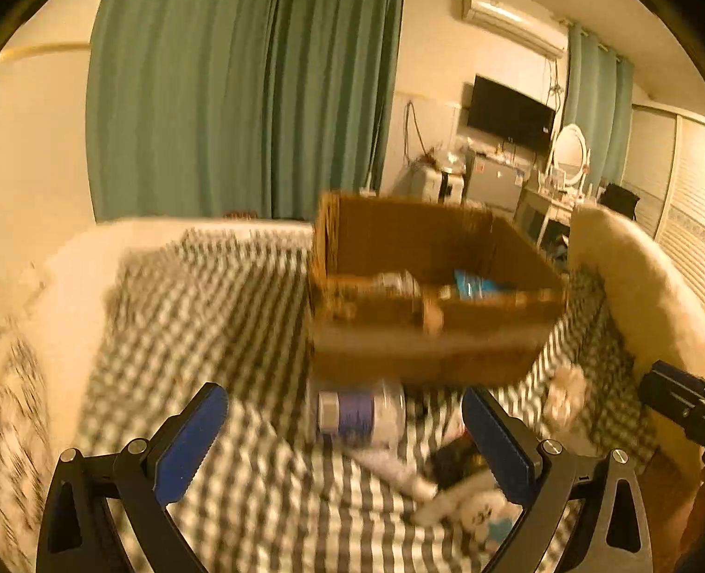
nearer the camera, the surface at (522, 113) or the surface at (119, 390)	surface at (119, 390)
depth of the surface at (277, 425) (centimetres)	25.1
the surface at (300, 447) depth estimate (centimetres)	23.7
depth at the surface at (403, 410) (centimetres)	23.6
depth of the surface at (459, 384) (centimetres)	29.7
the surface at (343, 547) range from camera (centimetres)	15.5
